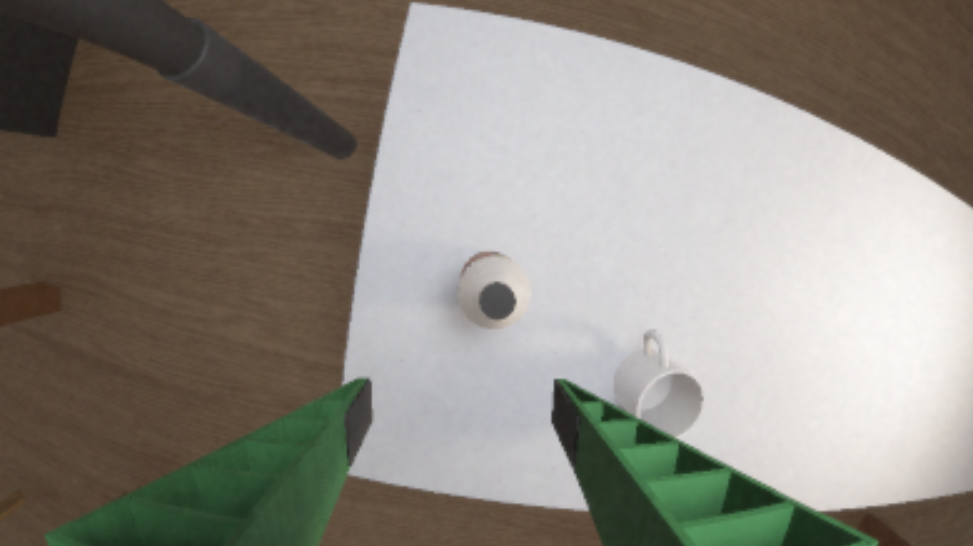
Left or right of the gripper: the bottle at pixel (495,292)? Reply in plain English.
The bottle at pixel (495,292) lies to the gripper's right.
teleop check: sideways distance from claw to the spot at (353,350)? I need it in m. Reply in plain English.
Compared with the fingertips, the spot at (353,350) sits off to the side by 0.133 m to the left.
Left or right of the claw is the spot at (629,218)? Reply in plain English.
With the gripper as reference, the spot at (629,218) sits to the right.
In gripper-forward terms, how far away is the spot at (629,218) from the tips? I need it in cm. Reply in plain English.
The along-axis distance from the fingertips to the spot at (629,218) works out to 38.6 cm.
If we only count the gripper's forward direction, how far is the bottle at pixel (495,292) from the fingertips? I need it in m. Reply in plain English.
Depth-wise, along the approach, the bottle at pixel (495,292) lies in front of the fingers by 0.230 m.
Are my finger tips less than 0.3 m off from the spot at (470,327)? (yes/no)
no
